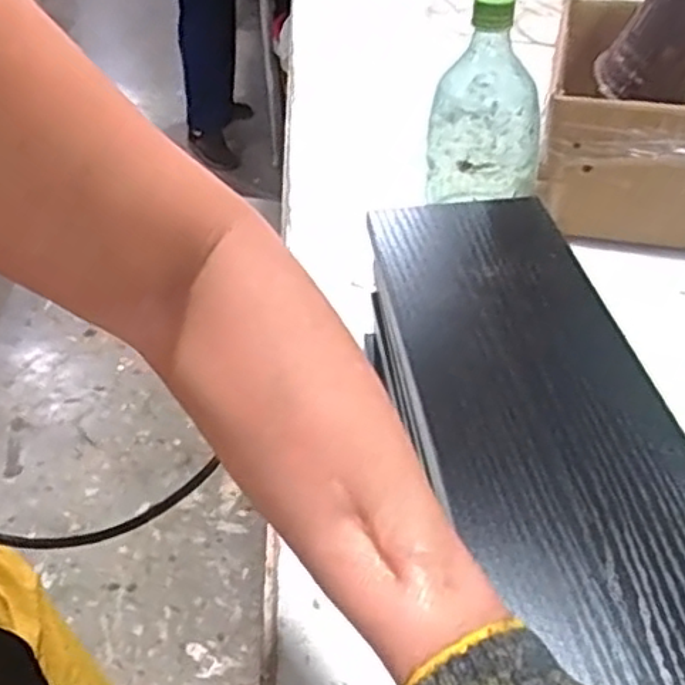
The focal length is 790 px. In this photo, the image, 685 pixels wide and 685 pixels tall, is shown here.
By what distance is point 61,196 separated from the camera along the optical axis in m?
0.245

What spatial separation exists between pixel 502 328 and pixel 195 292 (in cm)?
20.3

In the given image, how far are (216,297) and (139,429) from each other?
162.4 centimetres

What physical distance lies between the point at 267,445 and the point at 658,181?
1.658 feet

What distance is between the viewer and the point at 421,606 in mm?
256

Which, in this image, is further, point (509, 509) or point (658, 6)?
point (658, 6)

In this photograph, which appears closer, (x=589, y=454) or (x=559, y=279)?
(x=589, y=454)

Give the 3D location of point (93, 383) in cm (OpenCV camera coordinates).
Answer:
(-60.5, 9.9, 193.5)

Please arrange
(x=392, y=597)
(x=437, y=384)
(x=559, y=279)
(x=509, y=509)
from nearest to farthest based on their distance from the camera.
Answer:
(x=392, y=597) < (x=509, y=509) < (x=437, y=384) < (x=559, y=279)

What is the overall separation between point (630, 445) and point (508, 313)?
11.3 centimetres

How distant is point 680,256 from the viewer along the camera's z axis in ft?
2.246

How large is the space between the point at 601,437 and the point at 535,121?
1.084 ft

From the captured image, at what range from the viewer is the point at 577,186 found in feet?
2.244

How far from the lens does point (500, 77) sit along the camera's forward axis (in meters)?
0.634

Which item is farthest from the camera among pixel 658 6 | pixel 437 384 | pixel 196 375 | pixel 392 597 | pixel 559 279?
pixel 658 6

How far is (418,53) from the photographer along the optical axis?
1309 mm

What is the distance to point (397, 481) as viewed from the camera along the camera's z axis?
0.908 ft

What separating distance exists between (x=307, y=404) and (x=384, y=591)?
6.8 cm

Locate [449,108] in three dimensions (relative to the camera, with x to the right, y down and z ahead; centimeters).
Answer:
(8.9, -19.3, 65.7)

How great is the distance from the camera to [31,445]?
70.89 inches

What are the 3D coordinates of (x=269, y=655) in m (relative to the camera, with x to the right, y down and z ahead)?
(-0.039, 0.168, 0.426)

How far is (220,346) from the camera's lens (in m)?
0.286

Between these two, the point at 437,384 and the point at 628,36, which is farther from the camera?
the point at 628,36
